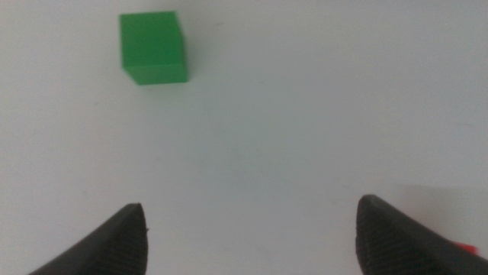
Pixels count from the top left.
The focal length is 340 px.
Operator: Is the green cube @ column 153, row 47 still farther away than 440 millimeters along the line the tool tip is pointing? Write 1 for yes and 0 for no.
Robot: 0
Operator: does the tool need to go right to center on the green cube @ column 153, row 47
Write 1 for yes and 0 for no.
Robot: 0
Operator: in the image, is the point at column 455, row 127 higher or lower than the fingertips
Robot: higher
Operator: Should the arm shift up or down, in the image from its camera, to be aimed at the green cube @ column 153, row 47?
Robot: up
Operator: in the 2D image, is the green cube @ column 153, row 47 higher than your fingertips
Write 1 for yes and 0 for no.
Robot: 1
